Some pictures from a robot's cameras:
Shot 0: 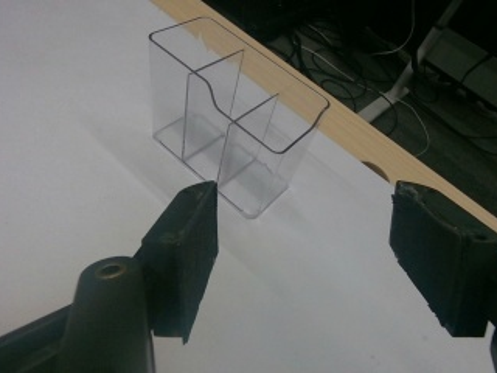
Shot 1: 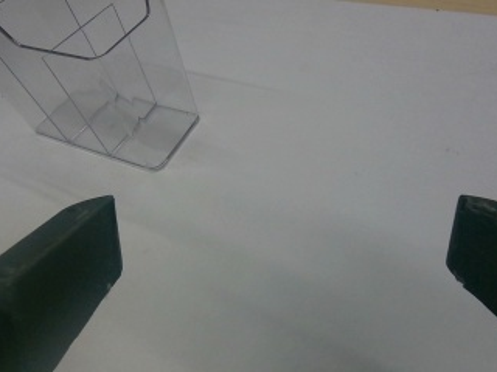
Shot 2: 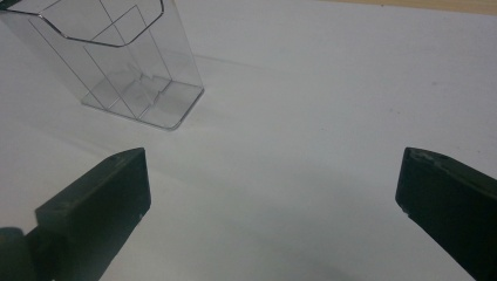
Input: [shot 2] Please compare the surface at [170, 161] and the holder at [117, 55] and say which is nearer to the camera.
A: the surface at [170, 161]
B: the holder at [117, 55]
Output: B
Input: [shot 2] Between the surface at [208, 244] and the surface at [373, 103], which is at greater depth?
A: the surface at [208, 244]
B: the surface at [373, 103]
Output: B
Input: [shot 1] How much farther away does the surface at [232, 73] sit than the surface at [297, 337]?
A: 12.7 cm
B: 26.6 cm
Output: A
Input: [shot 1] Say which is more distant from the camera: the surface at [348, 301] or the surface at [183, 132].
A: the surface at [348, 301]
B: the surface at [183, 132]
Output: B
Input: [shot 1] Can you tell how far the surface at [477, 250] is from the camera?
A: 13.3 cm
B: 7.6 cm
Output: B
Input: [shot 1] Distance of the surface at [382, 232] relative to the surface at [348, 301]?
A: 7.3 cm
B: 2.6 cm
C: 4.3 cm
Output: C
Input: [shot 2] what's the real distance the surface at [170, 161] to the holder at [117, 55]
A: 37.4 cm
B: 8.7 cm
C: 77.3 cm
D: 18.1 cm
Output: B
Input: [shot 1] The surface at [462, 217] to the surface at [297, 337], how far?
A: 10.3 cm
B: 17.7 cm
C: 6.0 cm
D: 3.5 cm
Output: A
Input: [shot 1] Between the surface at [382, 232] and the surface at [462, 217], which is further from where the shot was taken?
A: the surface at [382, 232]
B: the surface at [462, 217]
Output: A
